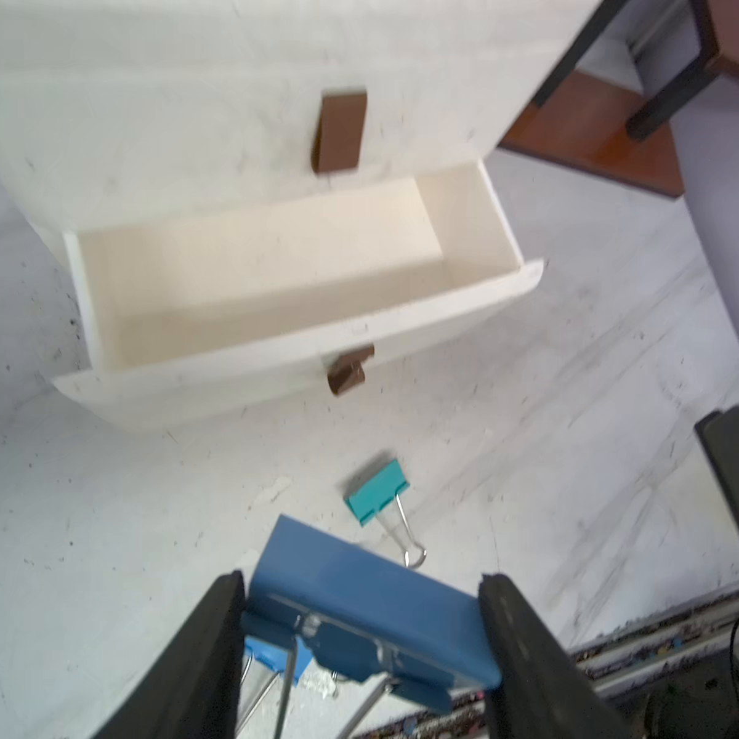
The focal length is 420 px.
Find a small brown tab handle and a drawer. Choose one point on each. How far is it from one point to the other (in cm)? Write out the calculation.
Small brown tab handle: at (343, 109), depth ~ 17.0 cm
Drawer: at (225, 303), depth ~ 28.7 cm
Gap across the image ~ 10.7 cm
Depth gap = 28.7 - 17.0 = 11.7 cm
Straight-line distance = sqrt(gap across the image**2 + depth gap**2) = sqrt(10.7**2 + 11.7**2) = 15.9 cm
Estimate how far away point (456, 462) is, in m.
0.374
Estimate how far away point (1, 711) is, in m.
0.246
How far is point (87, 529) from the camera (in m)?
0.283
